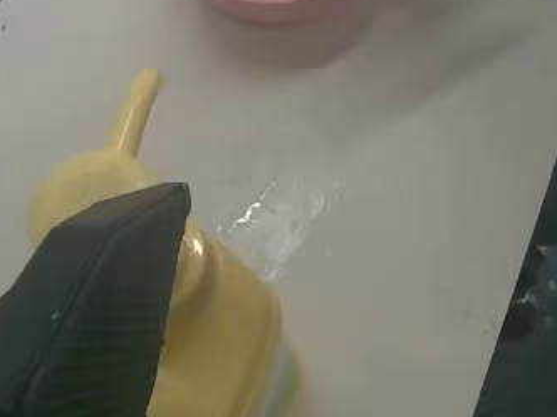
36 in — is the worktop at <277, 211> closer than that to the camera? True or false? True.
What's the z-distance of the point at <361, 221> from the camera? Approximately 14.5 in.
For this photo, is the point at <524, 233> or the point at <46, 270> closer to the camera? The point at <46, 270>.
